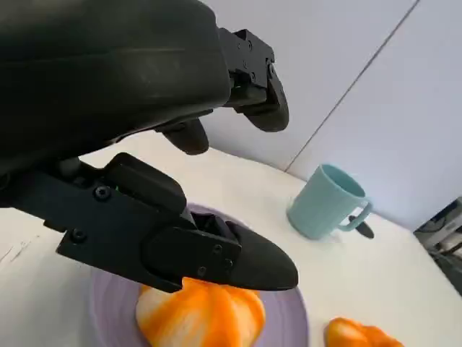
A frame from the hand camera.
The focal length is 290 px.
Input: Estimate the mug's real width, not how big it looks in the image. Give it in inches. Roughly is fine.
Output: approximately 4 inches
